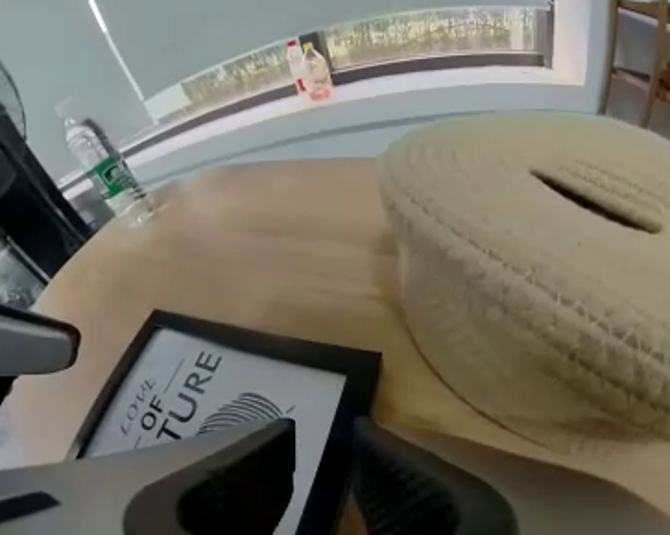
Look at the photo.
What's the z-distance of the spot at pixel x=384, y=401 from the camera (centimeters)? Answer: ~14.8cm
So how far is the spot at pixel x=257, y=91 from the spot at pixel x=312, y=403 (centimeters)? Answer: ~154.2cm
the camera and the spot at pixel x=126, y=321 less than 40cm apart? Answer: Yes
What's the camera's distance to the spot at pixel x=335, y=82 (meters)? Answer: ~1.159m
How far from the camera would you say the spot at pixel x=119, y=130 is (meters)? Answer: ~1.351m
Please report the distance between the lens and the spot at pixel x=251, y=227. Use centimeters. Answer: ~31.3cm
